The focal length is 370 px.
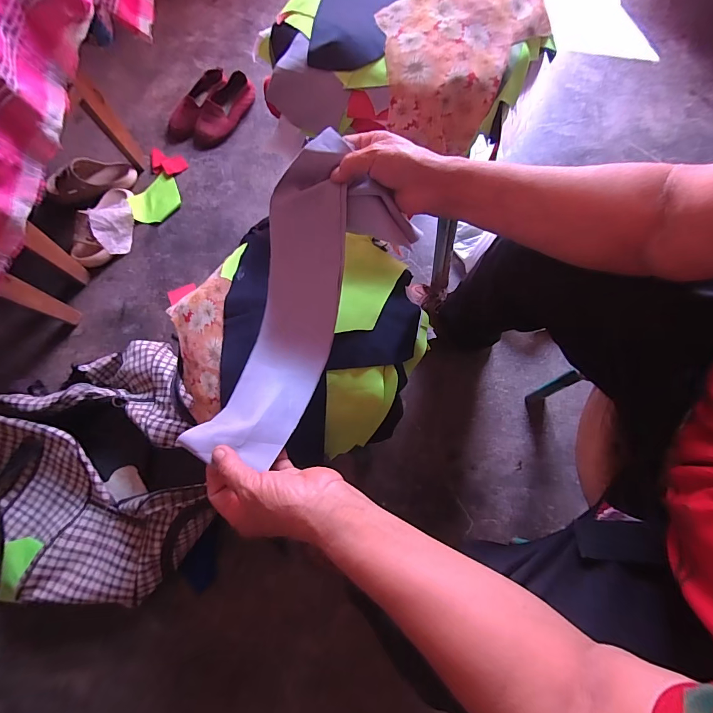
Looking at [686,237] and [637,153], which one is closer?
[686,237]

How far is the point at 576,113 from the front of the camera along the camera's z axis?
98.9 cm

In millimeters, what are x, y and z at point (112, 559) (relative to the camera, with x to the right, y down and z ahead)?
(-418, 347, 641)

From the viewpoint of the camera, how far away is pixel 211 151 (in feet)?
3.29

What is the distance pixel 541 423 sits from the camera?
745 mm

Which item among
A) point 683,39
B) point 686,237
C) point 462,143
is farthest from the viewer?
point 683,39

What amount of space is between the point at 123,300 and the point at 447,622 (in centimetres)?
91.5

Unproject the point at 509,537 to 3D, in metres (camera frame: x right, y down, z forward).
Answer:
(0.278, 0.330, 0.682)

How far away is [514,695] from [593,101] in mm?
1291

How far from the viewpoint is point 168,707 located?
60.0 centimetres

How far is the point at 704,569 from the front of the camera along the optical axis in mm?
243

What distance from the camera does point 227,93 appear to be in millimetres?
1008

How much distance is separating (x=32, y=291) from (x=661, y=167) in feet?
3.26

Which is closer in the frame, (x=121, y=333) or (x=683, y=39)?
(x=121, y=333)

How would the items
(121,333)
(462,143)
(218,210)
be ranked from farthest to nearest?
(218,210) > (121,333) > (462,143)

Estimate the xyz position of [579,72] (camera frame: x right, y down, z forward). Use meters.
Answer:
(0.608, -0.773, 1.022)

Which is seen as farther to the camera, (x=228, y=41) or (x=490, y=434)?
(x=228, y=41)

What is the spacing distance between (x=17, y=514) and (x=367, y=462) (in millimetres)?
643

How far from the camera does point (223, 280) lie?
518mm

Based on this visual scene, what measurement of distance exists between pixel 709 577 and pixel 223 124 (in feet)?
3.98

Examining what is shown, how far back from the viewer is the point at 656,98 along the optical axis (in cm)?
99.1

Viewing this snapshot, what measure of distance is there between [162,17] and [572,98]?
1261 mm

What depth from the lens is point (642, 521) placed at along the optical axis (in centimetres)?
32.3
